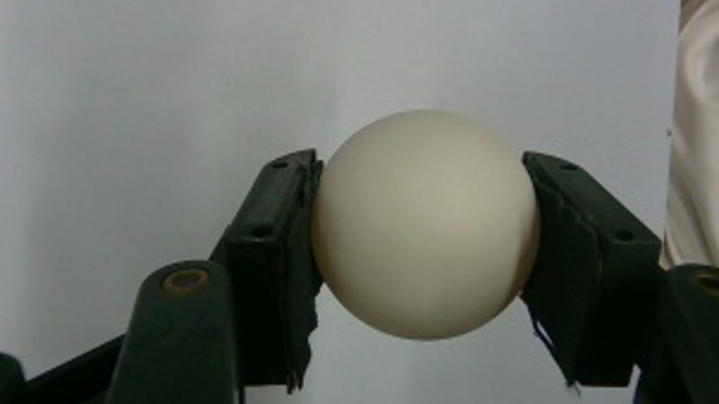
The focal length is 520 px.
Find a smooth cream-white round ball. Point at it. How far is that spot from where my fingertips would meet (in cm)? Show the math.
Where the fingertips would meet: pixel (414, 211), depth ~ 11.4 cm
Smooth cream-white round ball: pixel (423, 223), depth ~ 7.1 cm
Forward = object depth - fingertip depth = 7.1 - 11.4 = -4.3 cm
Right of the fingertips ~ -0.2 cm
Down from the fingertips ~ -0.1 cm
Distance = sqrt(forward**2 + right**2 + down**2) = sqrt((-4.3)**2 + (-0.2)**2 + (-0.1)**2) = 4.3 cm
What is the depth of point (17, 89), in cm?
20.6
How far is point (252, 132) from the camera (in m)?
0.216
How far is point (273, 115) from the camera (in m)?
0.217
